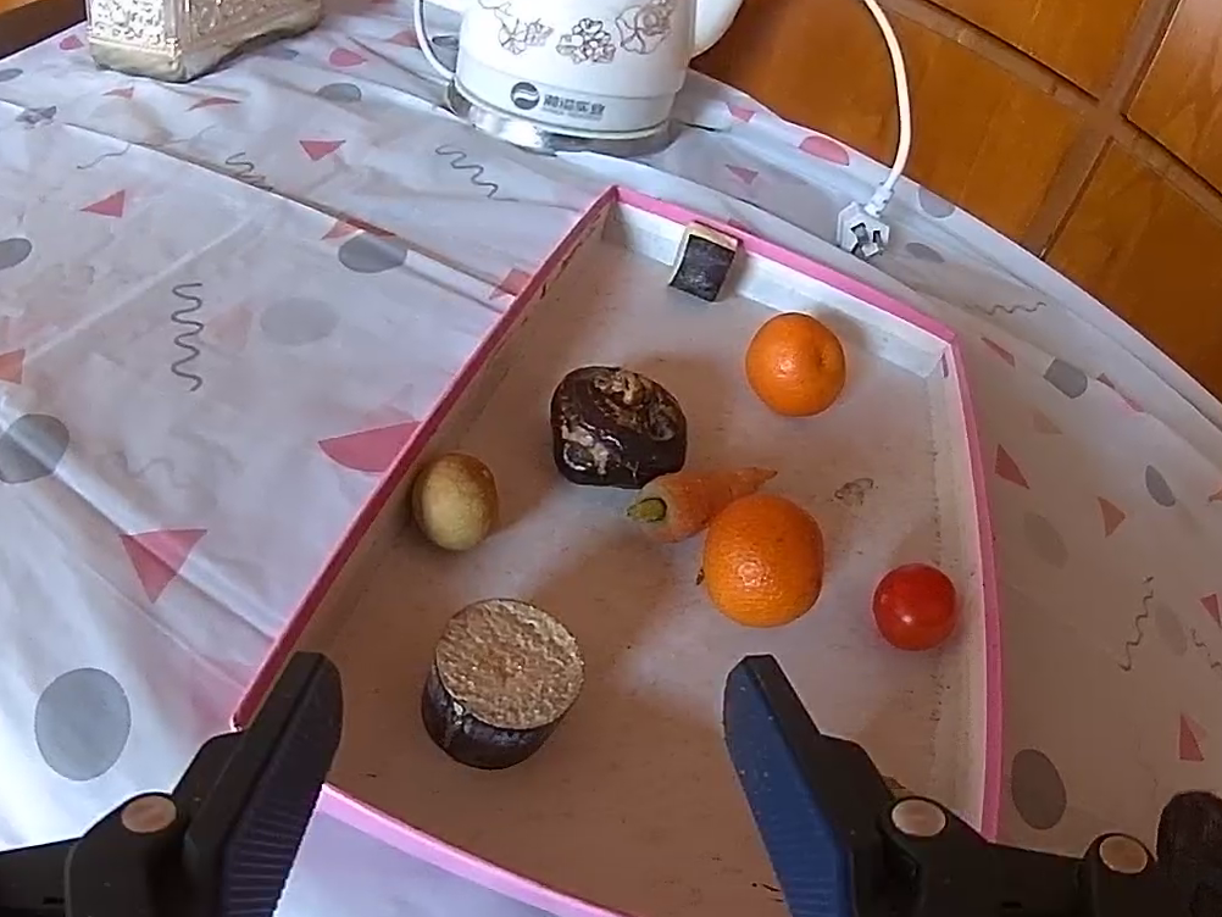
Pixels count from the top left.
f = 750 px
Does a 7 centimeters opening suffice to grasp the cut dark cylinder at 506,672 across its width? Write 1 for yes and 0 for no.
1

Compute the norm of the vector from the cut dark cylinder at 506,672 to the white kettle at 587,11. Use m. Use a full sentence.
As the crow flies, the cut dark cylinder at 506,672 to the white kettle at 587,11 is 0.36 meters.

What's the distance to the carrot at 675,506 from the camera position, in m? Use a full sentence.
From the viewpoint of this photo, the carrot at 675,506 is 0.22 meters away.

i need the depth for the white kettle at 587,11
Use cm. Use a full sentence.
From the lens, the white kettle at 587,11 is about 36 centimeters away.

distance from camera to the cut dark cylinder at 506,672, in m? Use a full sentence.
From the viewpoint of this photo, the cut dark cylinder at 506,672 is 0.17 meters away.

